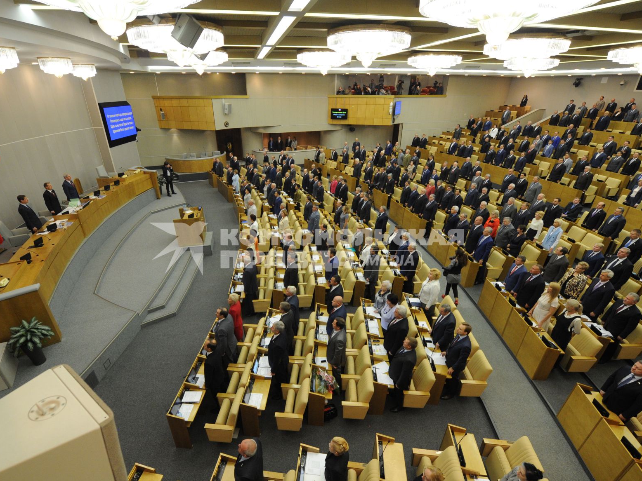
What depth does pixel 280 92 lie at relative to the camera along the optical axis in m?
17.8

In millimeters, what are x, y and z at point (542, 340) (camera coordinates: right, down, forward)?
(3279, 1492, 5212)

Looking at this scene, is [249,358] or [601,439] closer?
[601,439]

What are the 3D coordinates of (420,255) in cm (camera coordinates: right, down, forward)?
(262, 40, 920)

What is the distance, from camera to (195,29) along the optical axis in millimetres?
4663

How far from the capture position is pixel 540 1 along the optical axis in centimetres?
284

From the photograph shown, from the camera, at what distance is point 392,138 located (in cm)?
2115

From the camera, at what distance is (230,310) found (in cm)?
546

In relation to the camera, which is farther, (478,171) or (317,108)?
(317,108)

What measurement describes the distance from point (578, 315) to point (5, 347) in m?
8.43

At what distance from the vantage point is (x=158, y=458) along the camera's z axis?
166 inches

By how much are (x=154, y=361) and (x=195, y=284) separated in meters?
2.51

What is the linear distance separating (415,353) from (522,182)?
319 inches

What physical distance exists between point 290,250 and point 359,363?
9.29 feet

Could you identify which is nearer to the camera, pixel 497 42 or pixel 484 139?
pixel 497 42

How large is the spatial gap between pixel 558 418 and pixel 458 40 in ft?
26.7

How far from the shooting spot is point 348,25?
6072 mm

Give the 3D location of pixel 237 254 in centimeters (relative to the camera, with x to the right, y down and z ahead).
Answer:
(-226, 37, 908)

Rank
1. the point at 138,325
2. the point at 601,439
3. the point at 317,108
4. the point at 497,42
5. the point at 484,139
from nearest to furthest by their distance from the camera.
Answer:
the point at 497,42 < the point at 601,439 < the point at 138,325 < the point at 484,139 < the point at 317,108

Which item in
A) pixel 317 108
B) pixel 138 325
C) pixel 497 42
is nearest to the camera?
pixel 497 42

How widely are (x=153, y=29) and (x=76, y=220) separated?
16.7 feet

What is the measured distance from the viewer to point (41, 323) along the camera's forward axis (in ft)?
16.7

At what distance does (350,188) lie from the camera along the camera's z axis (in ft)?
46.5
